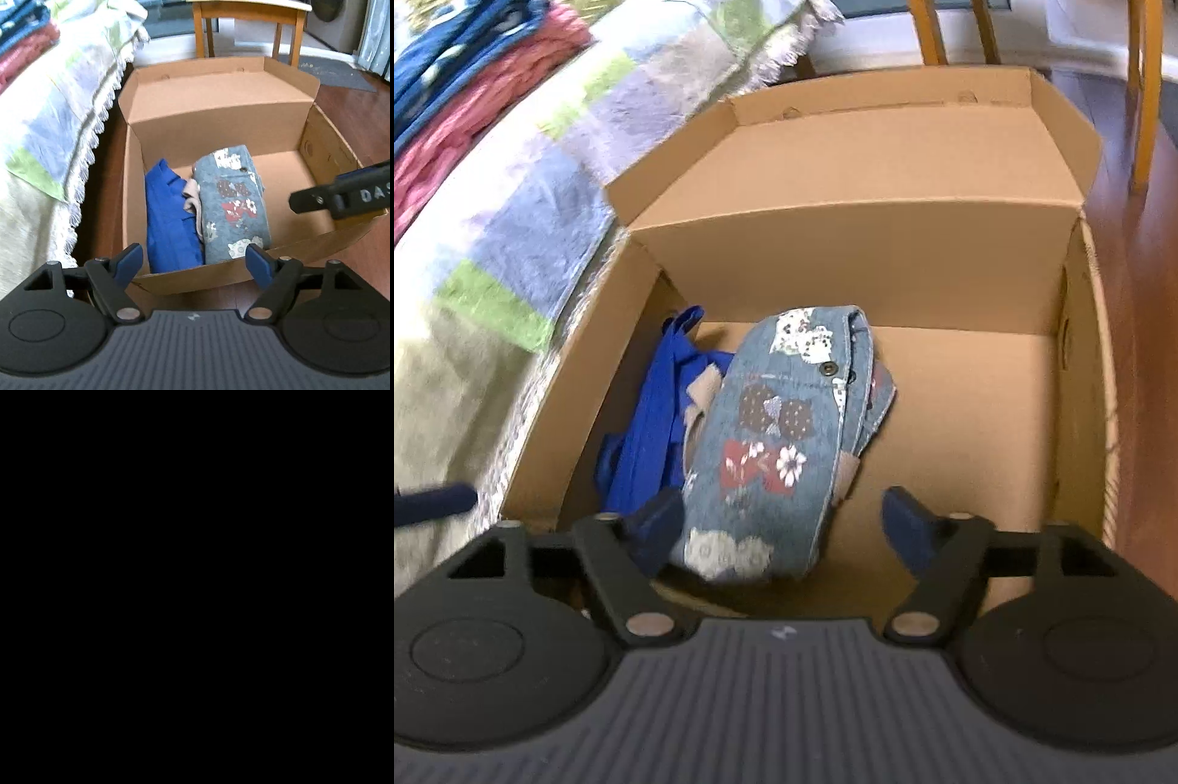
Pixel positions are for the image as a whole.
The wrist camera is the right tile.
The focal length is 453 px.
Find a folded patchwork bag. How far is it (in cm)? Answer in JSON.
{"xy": [768, 443], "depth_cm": 24.9}
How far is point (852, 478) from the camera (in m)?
0.263
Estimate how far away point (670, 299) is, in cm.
34.6
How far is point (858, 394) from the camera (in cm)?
26.5
